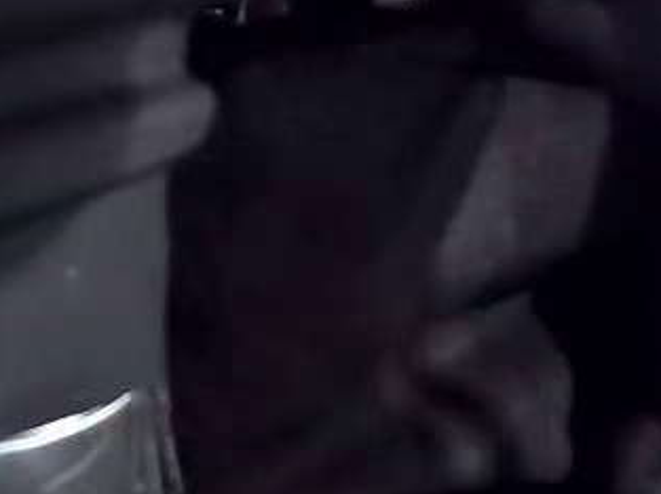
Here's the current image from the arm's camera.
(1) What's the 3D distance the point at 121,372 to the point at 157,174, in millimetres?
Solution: 21 mm.
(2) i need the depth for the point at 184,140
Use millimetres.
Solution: 60 mm.
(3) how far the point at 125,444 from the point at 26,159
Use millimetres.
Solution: 32 mm.
